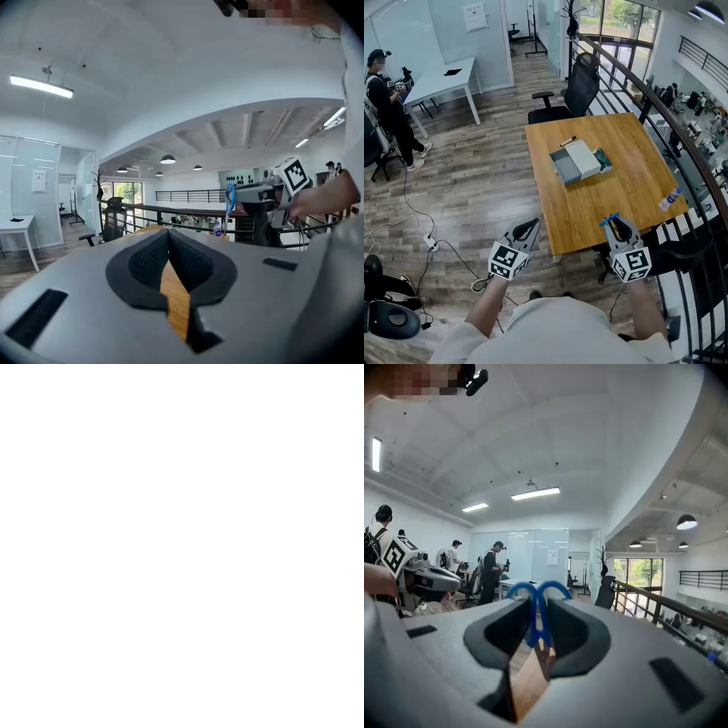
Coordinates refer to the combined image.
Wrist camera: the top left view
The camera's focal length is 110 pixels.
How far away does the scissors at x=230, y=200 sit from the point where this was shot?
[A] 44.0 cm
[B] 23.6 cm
B
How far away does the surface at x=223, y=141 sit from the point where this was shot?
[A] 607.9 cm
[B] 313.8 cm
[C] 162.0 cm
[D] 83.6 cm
A
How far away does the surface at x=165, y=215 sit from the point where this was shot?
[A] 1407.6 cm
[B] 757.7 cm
B
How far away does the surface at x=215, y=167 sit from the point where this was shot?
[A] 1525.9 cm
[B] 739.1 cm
B
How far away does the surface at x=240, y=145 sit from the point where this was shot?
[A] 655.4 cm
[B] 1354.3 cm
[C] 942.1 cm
A
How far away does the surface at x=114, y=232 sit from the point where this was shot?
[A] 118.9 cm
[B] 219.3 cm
A
